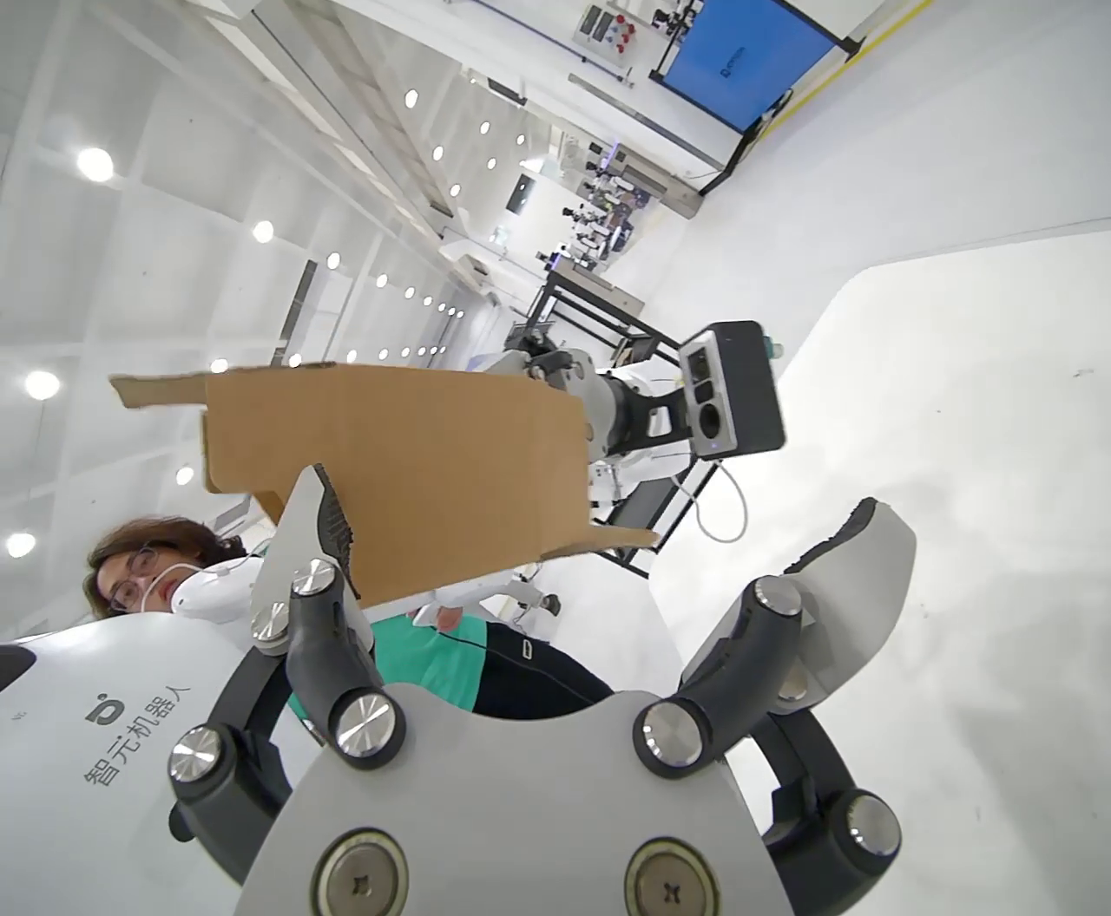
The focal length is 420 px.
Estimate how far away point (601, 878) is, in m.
0.047
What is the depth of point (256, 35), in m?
2.910
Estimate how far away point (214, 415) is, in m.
0.141
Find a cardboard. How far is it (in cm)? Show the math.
Pixel: (456, 475)
Endpoints: (377, 367), (390, 599)
Apparent span = sqrt((390 - 377)**2 + (599 - 367)**2) = 232 px
True span ~ 8.3 cm
Distance = focal length * true span / apparent span = 420 * 8.3 / 232 = 15.0 cm
